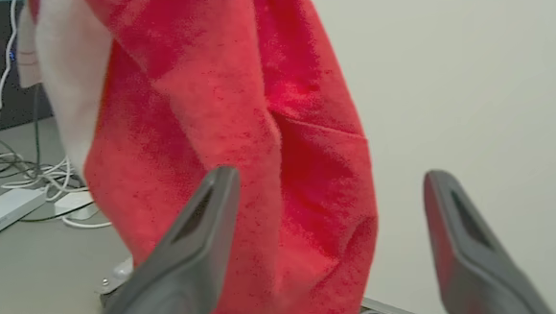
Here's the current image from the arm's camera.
Query: Does the spot at pixel <133, 123> lie farther from the camera than the spot @ <4, 206>?
Result: Nope.
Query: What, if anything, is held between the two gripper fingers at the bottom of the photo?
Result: Nothing clearly held
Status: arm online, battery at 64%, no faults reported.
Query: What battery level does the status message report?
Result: 64%
Query: In terms of distance to the camera, which is greater: the spot at pixel <184, 280> or the spot at pixel <319, 65>? Tell me briefly.
Result: The spot at pixel <319, 65>.
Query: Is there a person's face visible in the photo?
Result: No, there is no face in view.
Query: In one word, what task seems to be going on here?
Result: Folding
